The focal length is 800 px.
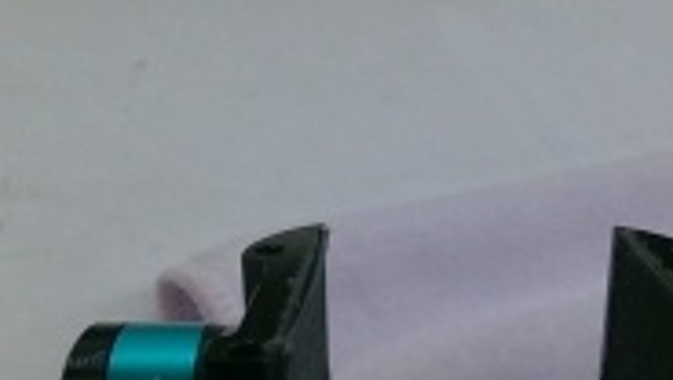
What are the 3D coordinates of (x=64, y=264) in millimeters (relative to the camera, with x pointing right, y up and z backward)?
(-56, -16, -169)

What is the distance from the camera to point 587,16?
287 millimetres

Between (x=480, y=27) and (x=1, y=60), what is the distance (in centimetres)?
14.5

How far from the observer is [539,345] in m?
0.177

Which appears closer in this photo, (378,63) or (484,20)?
(378,63)

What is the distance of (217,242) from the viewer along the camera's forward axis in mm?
181

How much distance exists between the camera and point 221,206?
189 mm

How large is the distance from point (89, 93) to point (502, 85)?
12.1 cm

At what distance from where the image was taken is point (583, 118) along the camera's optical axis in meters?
0.245

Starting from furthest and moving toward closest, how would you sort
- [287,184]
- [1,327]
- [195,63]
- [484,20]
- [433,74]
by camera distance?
[484,20], [433,74], [195,63], [287,184], [1,327]

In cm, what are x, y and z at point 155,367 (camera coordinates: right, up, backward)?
(-1.8, -1.8, -7.8)

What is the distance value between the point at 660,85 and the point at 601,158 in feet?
0.176

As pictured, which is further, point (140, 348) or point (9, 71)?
point (9, 71)

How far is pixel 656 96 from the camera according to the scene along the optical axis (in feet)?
0.863

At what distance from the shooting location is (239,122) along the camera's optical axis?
21.0 cm

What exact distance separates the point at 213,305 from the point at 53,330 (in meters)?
0.031

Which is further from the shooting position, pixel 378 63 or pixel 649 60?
pixel 649 60

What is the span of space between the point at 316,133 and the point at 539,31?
0.102m

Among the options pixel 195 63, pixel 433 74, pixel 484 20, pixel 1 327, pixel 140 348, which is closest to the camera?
pixel 140 348

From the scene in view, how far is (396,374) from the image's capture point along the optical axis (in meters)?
0.165

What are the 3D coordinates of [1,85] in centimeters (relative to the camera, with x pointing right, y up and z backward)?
(-8.0, 2.5, -19.9)

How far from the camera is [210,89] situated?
0.215m

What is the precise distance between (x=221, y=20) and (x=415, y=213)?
84 millimetres
